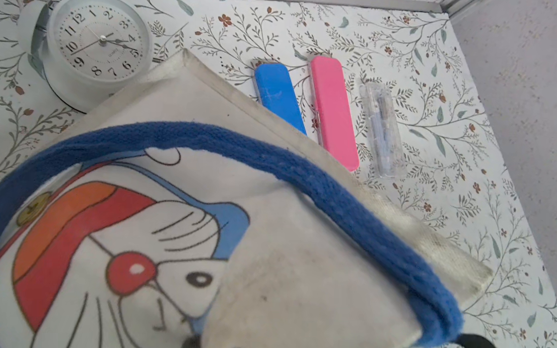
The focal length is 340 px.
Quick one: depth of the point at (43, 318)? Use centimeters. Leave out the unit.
10.9
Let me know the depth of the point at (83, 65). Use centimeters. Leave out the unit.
29.4
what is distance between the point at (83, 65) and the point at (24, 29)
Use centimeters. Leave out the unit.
6.3
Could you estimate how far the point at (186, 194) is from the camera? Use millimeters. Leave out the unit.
142
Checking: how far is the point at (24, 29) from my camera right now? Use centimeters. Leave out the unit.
27.9
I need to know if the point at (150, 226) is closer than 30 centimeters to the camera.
Yep
